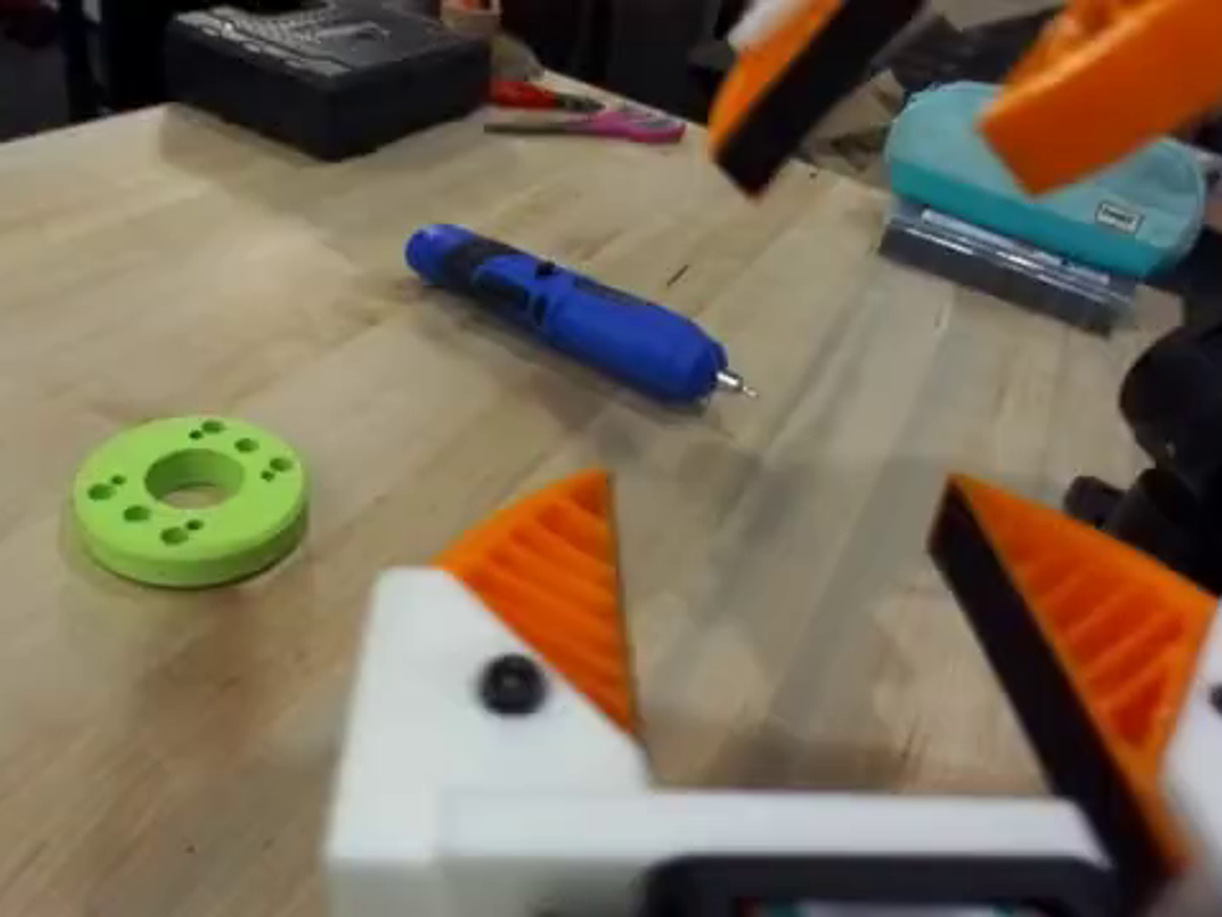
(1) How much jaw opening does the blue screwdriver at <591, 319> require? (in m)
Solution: 0.042
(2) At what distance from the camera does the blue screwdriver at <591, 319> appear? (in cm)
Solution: 51.1
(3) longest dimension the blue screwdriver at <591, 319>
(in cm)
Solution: 21.6
